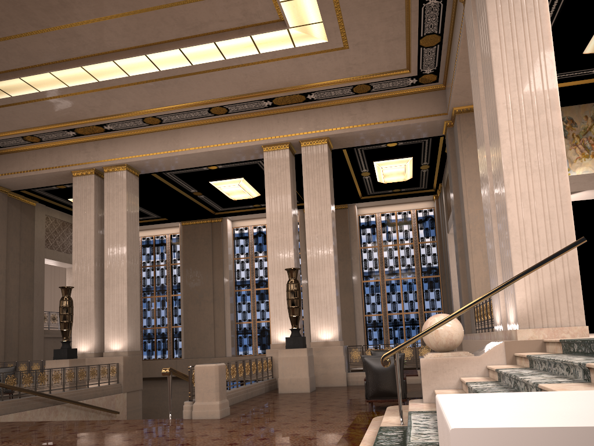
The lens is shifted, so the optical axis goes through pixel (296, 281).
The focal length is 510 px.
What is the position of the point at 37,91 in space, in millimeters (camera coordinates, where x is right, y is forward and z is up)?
(-6168, 12170, 4526)

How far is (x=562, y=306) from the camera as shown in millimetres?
5729

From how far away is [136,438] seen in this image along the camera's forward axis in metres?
6.23

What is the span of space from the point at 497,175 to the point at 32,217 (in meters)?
16.0

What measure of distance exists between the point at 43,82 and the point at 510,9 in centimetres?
1018

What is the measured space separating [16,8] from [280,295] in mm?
8089

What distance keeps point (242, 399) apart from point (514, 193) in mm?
6370

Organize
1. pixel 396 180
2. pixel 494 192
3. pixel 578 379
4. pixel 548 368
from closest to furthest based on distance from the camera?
pixel 578 379
pixel 548 368
pixel 494 192
pixel 396 180

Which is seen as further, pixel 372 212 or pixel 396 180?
pixel 372 212

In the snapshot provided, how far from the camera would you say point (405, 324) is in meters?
19.5

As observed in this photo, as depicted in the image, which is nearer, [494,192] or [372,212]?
[494,192]

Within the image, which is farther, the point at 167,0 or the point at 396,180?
the point at 396,180

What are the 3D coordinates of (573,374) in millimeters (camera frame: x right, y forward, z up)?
(2007, 3703, -674)

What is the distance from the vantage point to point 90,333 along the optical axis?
14206mm

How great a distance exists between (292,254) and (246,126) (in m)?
3.67

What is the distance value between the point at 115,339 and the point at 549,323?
1144 cm

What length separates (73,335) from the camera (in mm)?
14311

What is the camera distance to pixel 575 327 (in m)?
5.66

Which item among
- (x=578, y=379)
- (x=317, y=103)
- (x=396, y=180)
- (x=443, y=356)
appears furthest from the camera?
(x=396, y=180)

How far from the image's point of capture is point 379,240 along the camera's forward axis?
20095mm

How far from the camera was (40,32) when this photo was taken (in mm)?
10177

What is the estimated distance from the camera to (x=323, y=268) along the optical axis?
12961 mm

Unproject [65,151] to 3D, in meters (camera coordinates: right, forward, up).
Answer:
(-6.71, 14.84, 3.78)
